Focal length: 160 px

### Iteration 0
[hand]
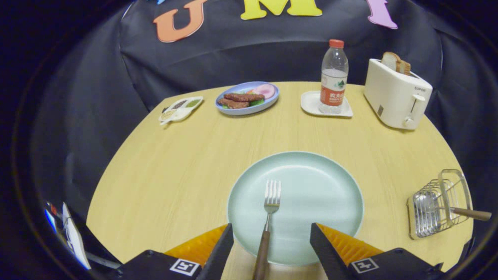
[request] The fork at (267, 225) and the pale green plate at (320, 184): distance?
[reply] About 11.2 centimetres.
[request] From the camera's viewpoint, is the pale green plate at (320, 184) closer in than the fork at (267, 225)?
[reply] No.
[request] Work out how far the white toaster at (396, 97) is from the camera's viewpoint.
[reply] About 23.7 centimetres.
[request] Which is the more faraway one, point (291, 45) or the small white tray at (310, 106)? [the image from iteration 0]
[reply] Point (291, 45).
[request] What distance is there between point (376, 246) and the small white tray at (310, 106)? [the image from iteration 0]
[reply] About 42.0 centimetres.

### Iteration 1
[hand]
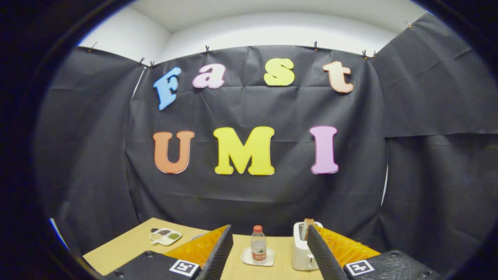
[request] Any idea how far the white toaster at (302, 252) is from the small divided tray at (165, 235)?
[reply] About 68.2 centimetres.
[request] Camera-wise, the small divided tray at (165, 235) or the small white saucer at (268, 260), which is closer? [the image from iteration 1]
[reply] The small white saucer.
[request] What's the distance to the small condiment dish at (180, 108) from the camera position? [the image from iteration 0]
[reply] About 55.4 centimetres.
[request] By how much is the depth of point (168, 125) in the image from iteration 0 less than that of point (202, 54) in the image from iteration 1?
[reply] 52.0 centimetres.
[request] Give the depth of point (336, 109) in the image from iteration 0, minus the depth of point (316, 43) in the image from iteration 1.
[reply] -55.9 centimetres.
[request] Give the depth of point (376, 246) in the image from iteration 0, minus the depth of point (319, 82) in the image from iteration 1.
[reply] -77.7 centimetres.
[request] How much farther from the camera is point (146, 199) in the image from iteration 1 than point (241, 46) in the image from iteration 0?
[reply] 32.3 centimetres.
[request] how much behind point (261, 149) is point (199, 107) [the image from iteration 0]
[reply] About 23.1 centimetres.
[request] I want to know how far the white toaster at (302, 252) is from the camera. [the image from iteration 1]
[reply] About 37.6 centimetres.
